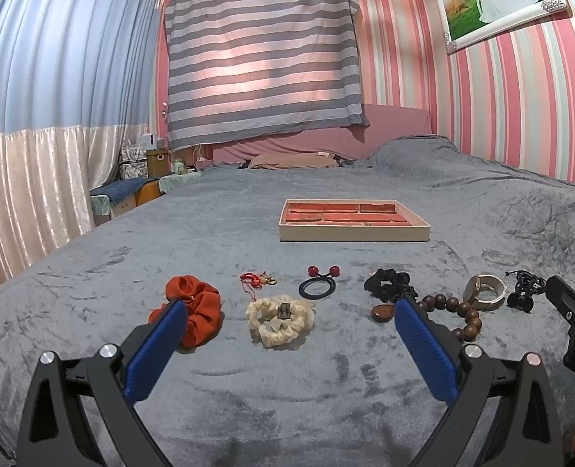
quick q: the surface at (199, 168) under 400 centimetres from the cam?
yes

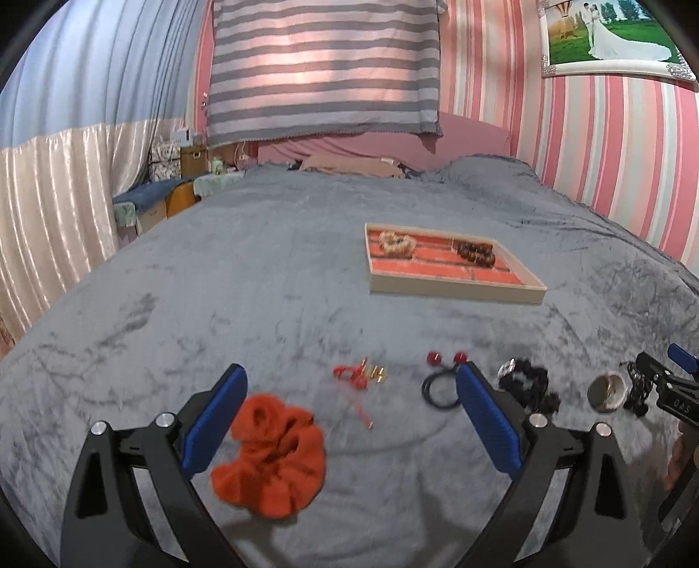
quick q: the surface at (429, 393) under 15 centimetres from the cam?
no

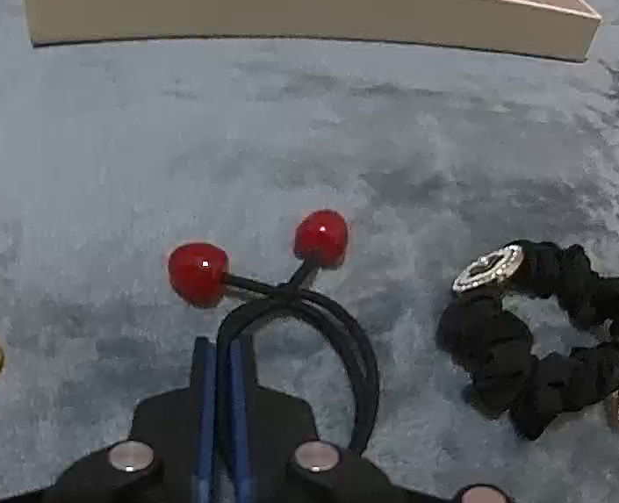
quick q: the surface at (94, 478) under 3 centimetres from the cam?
no

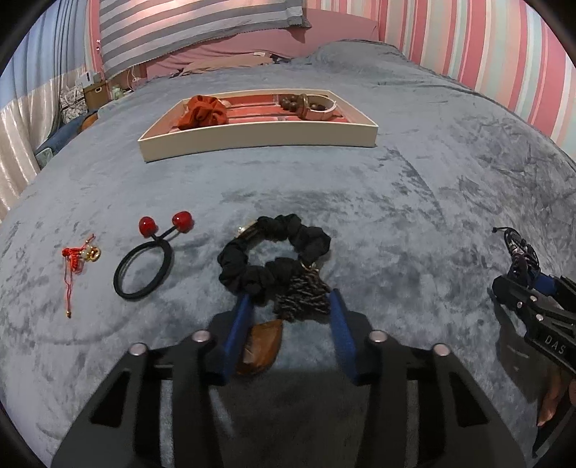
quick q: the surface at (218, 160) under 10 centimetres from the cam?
no

